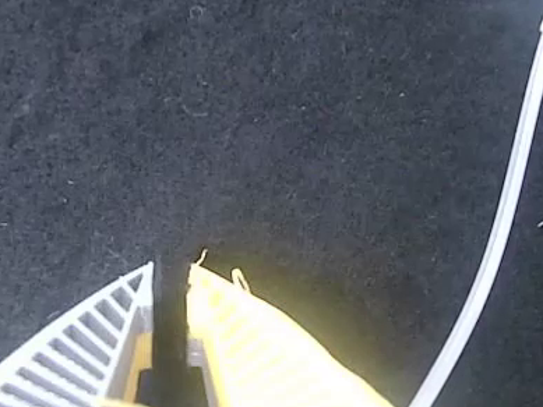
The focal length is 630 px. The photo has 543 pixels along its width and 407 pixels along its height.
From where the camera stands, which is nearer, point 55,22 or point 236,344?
point 236,344

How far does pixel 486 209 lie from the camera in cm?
15.4

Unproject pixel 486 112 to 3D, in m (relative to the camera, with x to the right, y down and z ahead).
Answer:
(0.051, -0.022, 0.155)

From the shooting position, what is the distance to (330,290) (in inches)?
5.92

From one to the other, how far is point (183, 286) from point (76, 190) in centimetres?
3.5

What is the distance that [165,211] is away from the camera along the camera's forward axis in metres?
0.151

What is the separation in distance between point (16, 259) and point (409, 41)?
108mm

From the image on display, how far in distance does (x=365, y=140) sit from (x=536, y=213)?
44 mm

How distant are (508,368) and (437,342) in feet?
0.058

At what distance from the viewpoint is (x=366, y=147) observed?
0.152m

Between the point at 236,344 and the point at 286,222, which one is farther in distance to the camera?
the point at 286,222

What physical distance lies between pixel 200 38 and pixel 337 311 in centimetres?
7.3

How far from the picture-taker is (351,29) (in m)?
0.154

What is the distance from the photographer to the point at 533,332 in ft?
0.505

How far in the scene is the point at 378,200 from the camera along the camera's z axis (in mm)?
152

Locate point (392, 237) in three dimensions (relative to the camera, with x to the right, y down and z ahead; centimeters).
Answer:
(2.8, 0.8, 15.2)

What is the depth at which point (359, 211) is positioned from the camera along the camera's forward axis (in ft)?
0.497

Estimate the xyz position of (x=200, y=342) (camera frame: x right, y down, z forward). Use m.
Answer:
(-0.013, 0.026, 0.118)

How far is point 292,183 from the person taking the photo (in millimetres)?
151

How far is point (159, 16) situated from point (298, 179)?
5.2cm

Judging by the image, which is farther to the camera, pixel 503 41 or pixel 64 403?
pixel 503 41
